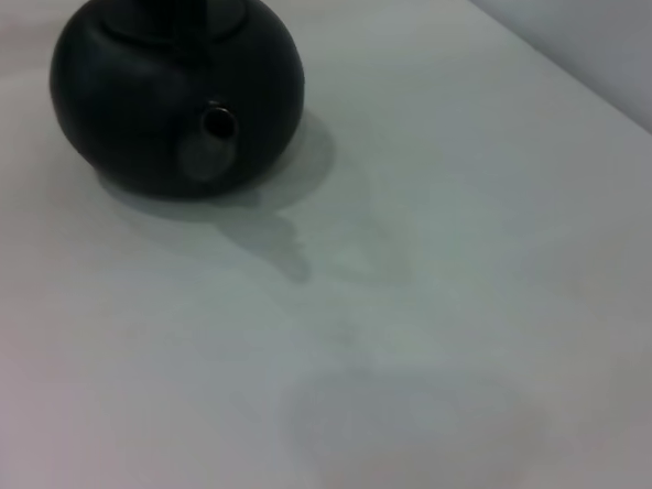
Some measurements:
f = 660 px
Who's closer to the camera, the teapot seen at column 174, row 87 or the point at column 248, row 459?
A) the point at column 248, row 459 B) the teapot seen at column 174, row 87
A)
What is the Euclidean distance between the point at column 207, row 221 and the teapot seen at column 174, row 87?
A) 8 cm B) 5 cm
A)
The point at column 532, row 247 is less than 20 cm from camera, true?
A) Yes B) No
B)
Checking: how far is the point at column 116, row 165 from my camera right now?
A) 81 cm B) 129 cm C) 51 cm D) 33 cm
D)
